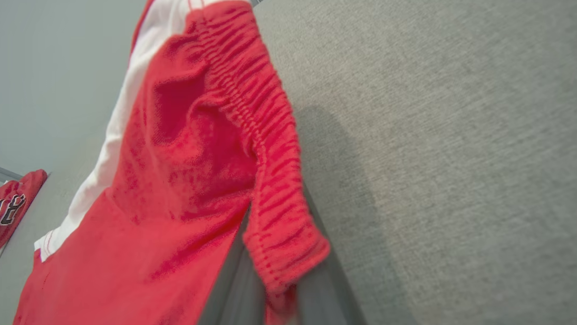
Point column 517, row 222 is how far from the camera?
about 0.092 m
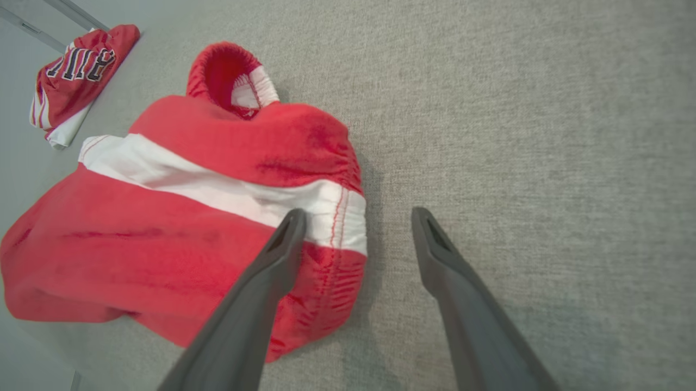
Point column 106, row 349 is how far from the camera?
about 0.200 m
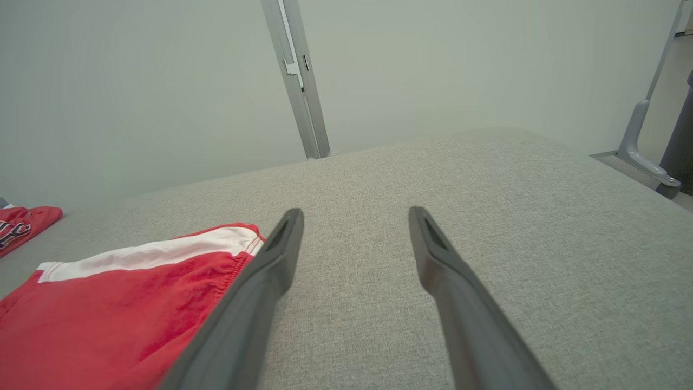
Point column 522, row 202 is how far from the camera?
about 0.283 m
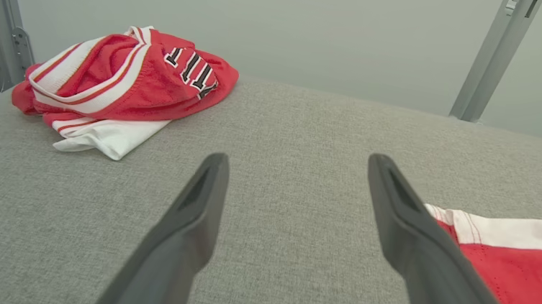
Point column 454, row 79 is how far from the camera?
about 0.705 m
